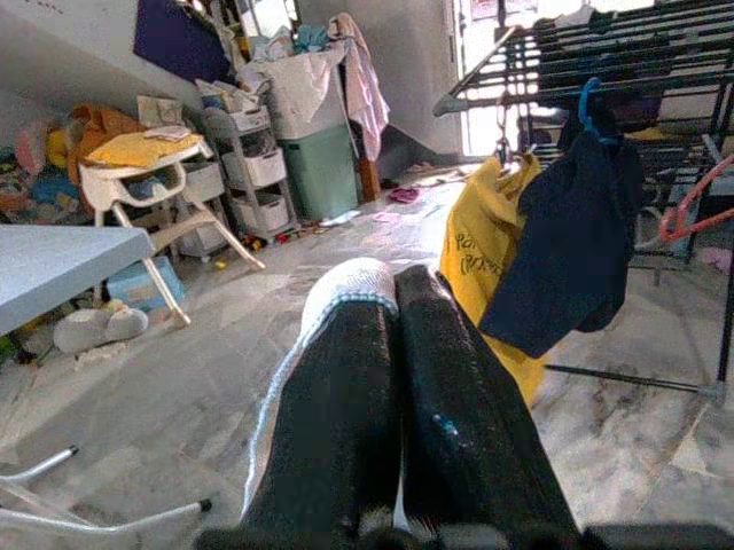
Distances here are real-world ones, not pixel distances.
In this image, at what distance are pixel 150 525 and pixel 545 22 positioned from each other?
4.970 ft

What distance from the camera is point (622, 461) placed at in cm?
101.4

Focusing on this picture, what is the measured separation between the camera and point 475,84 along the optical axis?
85.2 cm

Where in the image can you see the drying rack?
[641, 69]

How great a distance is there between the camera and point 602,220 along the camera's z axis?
2.266 ft

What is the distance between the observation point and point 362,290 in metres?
0.071

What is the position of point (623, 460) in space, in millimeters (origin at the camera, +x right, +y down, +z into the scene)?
(565, 426, 1016)

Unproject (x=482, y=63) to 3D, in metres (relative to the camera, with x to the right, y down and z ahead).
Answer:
(0.228, -0.411, 0.924)

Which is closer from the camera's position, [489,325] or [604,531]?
[604,531]

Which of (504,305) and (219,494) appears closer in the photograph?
(504,305)

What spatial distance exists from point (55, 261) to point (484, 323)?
0.733 m

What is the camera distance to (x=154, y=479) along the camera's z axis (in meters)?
1.200

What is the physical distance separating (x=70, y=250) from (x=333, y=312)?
91.7cm

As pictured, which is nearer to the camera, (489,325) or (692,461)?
(489,325)

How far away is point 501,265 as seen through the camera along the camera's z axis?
2.479 ft

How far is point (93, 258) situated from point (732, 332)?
1.352 metres

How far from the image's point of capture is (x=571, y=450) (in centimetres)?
105.8

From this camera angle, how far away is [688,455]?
1000mm
